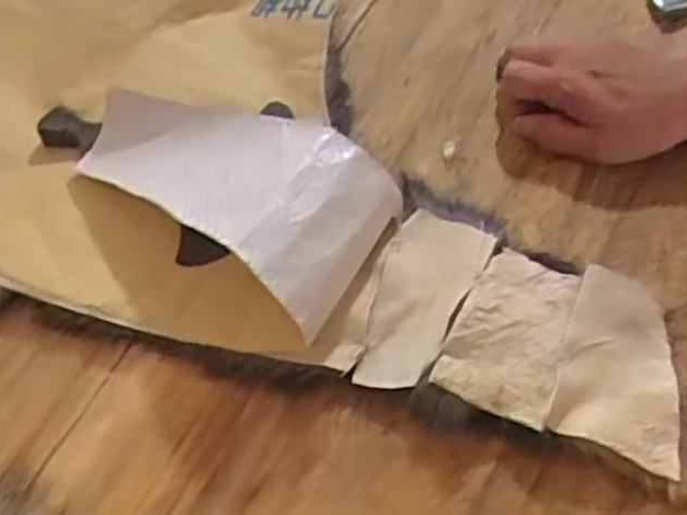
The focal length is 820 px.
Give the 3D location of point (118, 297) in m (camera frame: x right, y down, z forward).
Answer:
(-0.126, 0.022, 0.463)

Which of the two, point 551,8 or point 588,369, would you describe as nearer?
point 588,369

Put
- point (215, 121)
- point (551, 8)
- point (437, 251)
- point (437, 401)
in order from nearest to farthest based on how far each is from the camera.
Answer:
point (437, 401) < point (437, 251) < point (215, 121) < point (551, 8)

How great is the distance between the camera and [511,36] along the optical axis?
0.55m

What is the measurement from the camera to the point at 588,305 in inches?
16.04

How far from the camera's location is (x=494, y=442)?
0.39 meters

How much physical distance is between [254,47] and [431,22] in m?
0.12

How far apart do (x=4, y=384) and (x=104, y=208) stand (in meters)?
0.12

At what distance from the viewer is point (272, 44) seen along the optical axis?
547 mm

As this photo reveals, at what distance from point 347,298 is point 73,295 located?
15.8cm

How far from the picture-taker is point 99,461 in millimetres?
420

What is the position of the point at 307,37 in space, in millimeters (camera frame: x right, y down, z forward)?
(-24, -146, 545)

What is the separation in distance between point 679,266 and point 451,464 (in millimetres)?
165

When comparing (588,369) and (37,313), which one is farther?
(37,313)

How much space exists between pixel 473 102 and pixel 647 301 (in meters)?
0.17

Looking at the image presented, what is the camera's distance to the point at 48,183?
0.52 metres

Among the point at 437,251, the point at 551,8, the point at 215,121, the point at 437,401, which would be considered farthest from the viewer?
the point at 551,8

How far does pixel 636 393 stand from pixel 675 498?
0.164 ft

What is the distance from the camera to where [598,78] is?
17.99 inches

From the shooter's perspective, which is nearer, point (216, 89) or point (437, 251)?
point (437, 251)

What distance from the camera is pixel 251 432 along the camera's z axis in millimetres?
414

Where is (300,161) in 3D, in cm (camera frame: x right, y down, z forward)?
(-2.2, -5.0, 43.1)

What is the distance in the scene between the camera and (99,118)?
0.53 meters
